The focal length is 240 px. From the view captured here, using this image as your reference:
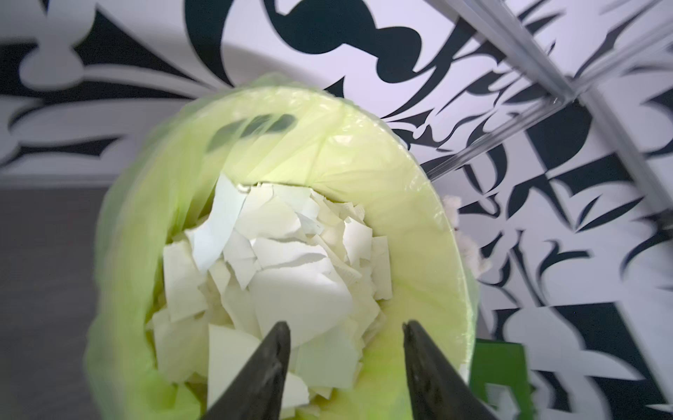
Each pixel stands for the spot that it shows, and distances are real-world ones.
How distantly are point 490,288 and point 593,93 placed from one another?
58.1 centimetres

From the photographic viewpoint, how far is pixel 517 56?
41.5cm

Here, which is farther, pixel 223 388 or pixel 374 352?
pixel 374 352

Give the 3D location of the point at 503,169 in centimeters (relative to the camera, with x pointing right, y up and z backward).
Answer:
(50.7, 9.8, -74.4)

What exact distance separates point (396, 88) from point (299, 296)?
1.175 feet

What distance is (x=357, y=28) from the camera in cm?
28.4

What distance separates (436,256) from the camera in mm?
250

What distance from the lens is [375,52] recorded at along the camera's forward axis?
0.33 metres

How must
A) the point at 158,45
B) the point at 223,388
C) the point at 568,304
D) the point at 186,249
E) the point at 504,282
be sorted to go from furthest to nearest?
the point at 504,282, the point at 568,304, the point at 158,45, the point at 186,249, the point at 223,388

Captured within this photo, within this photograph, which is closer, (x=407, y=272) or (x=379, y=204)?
(x=407, y=272)

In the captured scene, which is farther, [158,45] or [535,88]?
[535,88]

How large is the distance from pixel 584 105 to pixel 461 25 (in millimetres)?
507

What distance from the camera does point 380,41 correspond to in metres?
0.31

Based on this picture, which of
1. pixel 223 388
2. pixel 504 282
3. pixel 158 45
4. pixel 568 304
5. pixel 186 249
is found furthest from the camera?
pixel 504 282

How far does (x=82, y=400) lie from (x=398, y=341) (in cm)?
35.7

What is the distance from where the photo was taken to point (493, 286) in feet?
2.61

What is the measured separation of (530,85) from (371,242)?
0.56 metres

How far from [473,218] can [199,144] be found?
0.87 meters

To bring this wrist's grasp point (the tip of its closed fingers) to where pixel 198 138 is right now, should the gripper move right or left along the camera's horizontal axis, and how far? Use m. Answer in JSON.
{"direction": "left", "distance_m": 0.099}

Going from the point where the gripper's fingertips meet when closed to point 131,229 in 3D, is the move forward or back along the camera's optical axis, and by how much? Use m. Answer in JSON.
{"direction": "forward", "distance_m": 0.030}

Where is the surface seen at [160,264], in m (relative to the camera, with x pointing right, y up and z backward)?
(-0.131, -0.042, -0.169)

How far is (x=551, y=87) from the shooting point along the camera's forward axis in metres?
0.57

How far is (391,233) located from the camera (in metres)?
0.30

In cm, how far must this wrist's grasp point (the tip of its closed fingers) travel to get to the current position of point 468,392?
4.7

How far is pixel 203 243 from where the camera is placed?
7.73 inches

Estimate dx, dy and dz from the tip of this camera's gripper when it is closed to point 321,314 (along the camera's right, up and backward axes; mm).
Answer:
(-19, -47, -123)

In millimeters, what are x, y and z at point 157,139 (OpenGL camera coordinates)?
(-109, 35, -138)
